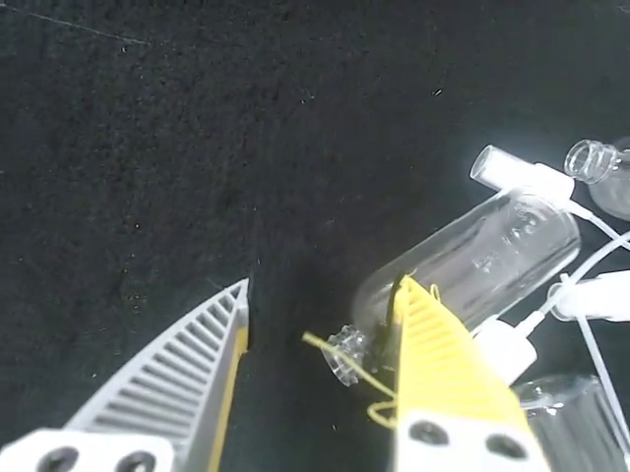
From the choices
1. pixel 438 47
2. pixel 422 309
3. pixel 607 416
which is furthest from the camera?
pixel 438 47

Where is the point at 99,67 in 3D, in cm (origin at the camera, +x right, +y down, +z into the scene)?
(-9.6, -7.7, 21.3)

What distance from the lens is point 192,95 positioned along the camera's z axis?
21.5 cm

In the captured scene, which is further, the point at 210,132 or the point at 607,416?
the point at 210,132

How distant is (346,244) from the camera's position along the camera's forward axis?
0.203 m

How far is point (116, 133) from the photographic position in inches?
8.04

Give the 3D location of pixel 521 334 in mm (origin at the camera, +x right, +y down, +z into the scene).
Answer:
(88, 42, 182)

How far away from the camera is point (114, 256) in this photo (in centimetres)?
18.7

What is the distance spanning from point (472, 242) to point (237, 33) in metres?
0.154

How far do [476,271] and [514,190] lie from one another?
4.8 centimetres

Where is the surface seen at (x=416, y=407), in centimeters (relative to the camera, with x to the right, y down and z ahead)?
(2.2, 3.4, 8.5)

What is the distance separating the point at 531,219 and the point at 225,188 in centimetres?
13.1

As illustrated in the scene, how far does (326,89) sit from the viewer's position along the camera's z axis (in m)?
0.227

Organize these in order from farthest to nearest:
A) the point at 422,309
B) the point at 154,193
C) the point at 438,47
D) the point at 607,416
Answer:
the point at 438,47
the point at 154,193
the point at 607,416
the point at 422,309

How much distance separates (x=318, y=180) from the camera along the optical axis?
0.211 meters

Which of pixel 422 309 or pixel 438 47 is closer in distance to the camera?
pixel 422 309

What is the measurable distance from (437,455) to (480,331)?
0.123 meters

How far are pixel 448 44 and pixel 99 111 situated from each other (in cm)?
18.4

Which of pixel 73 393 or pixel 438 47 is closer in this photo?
pixel 73 393

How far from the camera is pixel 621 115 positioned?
9.81 inches

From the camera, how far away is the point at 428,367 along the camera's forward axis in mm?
97

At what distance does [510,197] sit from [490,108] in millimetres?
66

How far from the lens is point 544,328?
0.201 m
